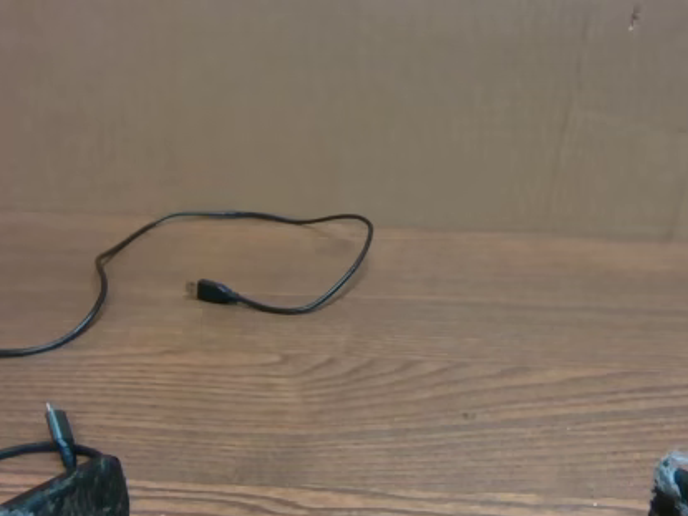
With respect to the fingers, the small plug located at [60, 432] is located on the left.
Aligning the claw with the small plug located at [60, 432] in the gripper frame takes 19.7 centimetres left and 13.6 centimetres down.
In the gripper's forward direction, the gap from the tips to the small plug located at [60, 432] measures 17.6 centimetres.
